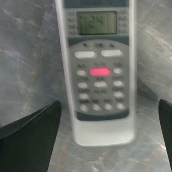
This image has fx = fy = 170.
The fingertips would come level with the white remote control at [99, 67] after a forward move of 0.9 centimetres.
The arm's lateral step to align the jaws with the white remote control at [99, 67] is 0.7 centimetres left.
